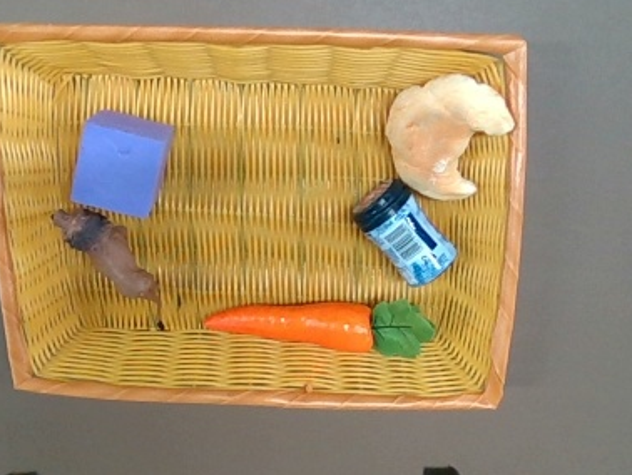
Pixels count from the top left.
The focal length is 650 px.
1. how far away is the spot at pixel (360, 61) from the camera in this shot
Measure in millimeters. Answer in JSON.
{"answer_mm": 474}
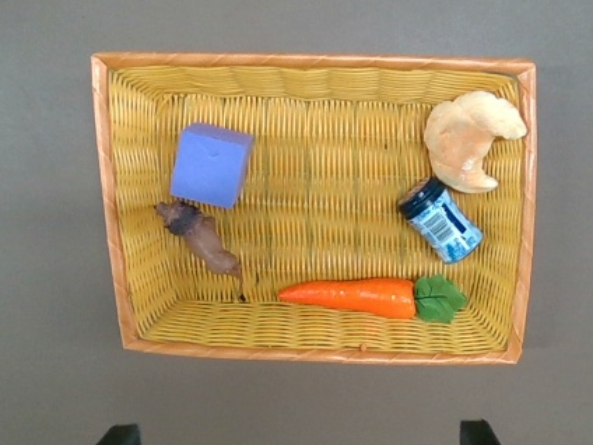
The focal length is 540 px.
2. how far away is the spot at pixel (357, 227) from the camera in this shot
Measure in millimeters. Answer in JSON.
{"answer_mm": 556}
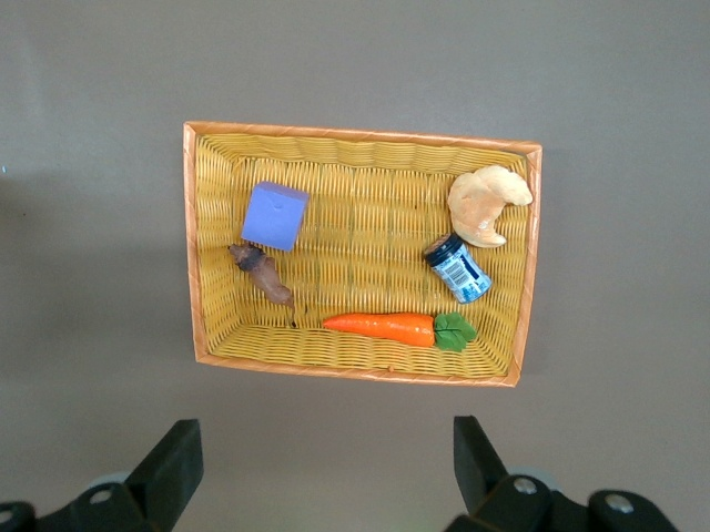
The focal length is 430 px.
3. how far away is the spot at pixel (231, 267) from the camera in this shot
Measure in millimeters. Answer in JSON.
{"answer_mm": 546}
